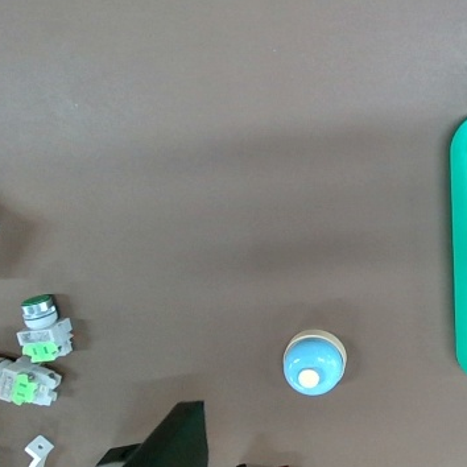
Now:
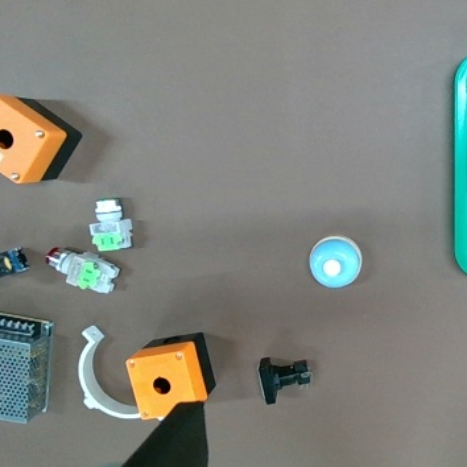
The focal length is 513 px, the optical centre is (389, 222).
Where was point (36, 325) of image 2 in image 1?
out of view
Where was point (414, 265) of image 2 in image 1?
[409, 362]
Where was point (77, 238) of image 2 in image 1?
[7, 340]
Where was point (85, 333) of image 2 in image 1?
[28, 448]
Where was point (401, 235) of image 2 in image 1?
[392, 328]
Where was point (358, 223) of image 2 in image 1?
[339, 316]
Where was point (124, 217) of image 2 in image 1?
[61, 317]
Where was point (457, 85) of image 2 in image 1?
[453, 153]
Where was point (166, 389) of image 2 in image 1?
out of view
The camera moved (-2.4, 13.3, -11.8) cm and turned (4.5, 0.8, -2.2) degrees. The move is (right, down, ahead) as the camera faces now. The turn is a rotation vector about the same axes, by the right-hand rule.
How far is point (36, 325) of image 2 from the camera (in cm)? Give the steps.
Same point in image 1: out of view, so can't triangulate
Depth by eye ≈ 65.1 cm
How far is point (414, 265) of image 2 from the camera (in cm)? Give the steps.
Same point in image 1: (409, 362)
Lens distortion: small
With the camera's turn undone = (409, 362) rotated by (-4.5, -0.8, 2.2) degrees = (396, 407)
Shift in y = 407 − 265 = 142 px
Pixels from centre = 407 − 222 = 185 px
Depth = (focal length × move down − pixels from centre × move ahead) ÷ shift = (513 × 13.3 − 185 × (-11.8)) ÷ 142 = (6822.9 − (-2183)) ÷ 142 = 9005.9 ÷ 142 = 63.4 cm
